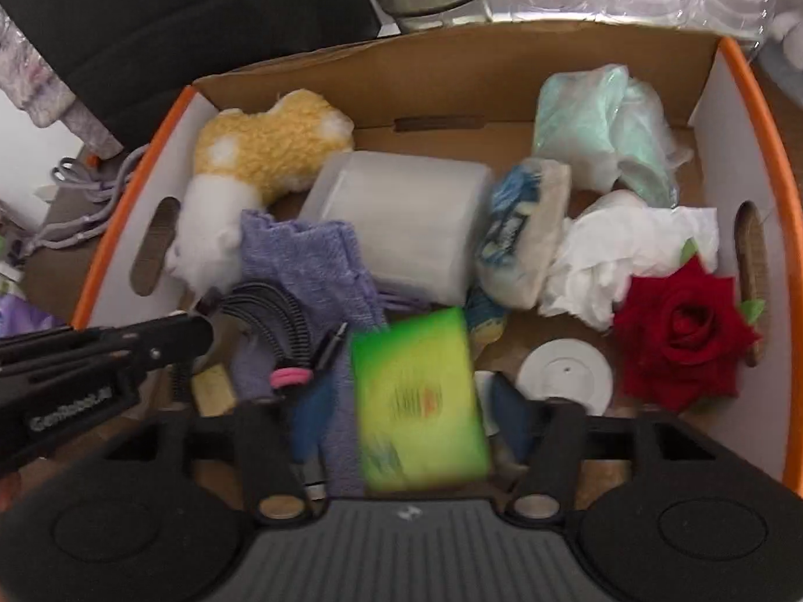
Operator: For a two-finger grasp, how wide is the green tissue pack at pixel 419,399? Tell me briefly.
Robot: It's about 1.5 inches across.
